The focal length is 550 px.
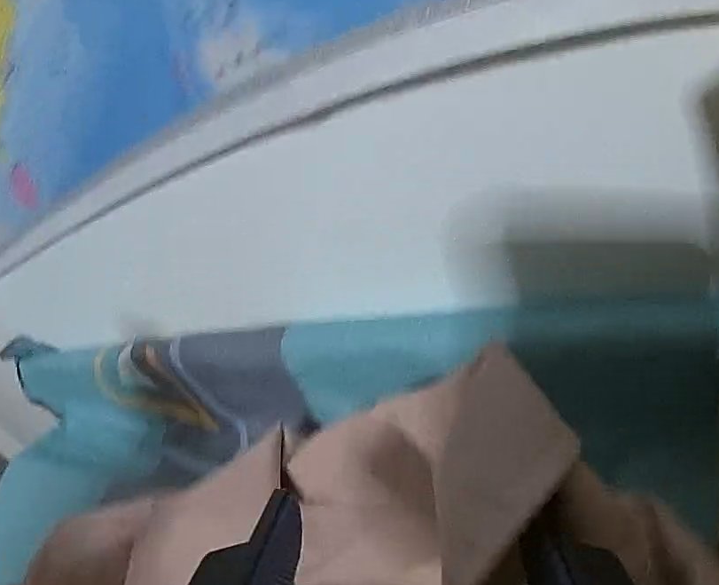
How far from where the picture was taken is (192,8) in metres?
0.179

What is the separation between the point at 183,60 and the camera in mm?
200

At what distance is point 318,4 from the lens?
0.540 feet

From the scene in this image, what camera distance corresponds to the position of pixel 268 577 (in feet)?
0.288

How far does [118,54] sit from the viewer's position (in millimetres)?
208
